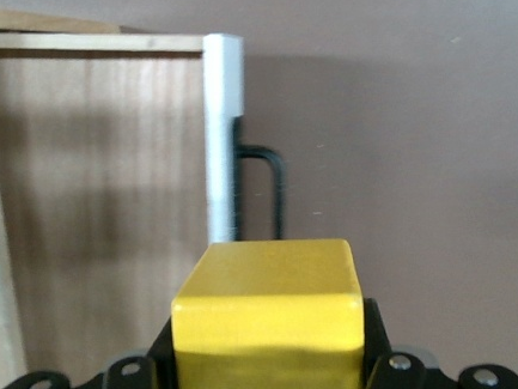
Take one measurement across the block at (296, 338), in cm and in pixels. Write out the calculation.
Physical span ≈ 5.1 cm
Edge pixels: (172, 338), (365, 338)
Apparent span = 365 − 172 = 193 px
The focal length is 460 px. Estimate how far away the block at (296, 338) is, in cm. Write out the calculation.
Depth = focal length × physical span / apparent span = 460 × 5.1 / 193 = 12.2 cm
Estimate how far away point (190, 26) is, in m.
0.447
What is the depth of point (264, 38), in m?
0.446
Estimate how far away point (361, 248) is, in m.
0.480
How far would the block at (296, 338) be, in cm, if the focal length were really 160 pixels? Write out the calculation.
Depth = focal length × physical span / apparent span = 160 × 5.1 / 193 = 4.2 cm
